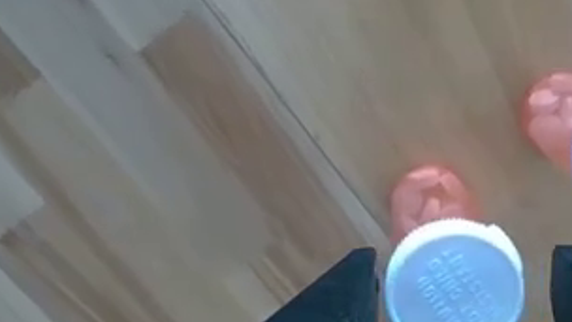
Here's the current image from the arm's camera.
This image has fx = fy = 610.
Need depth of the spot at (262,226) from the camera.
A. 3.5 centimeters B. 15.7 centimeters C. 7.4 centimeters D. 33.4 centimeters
D
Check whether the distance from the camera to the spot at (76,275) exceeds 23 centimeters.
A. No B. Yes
B
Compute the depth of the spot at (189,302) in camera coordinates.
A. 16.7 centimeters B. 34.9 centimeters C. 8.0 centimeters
B
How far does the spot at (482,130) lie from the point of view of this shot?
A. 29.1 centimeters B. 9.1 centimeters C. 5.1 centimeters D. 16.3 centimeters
D
